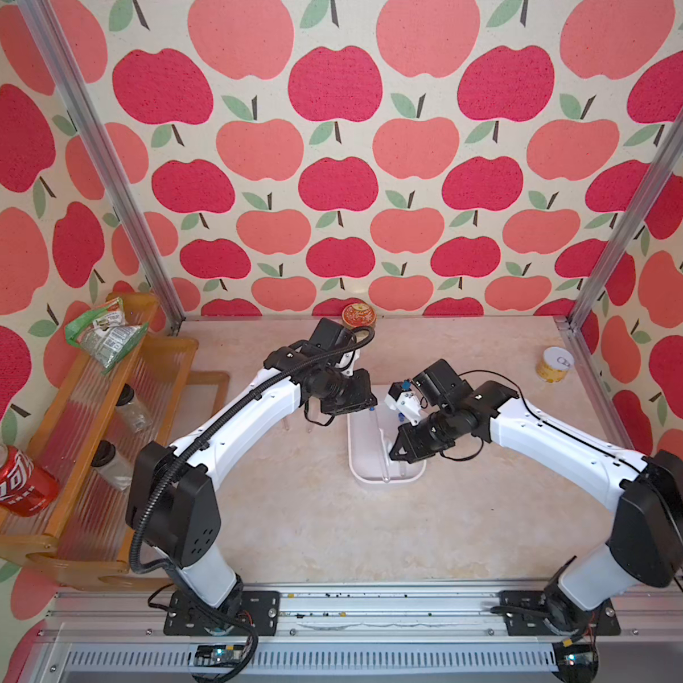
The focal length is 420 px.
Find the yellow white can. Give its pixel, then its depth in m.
(555, 363), 1.053 m
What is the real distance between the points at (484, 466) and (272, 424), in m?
0.573
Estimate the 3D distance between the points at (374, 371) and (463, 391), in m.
0.459
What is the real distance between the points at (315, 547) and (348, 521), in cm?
8.4
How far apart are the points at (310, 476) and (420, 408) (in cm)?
32.5
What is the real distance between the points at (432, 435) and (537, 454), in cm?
19.2
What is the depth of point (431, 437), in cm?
70.4
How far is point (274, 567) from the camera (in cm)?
80.9
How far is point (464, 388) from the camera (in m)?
0.668
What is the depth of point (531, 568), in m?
0.803
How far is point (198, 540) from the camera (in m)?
0.468
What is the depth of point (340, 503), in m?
0.888
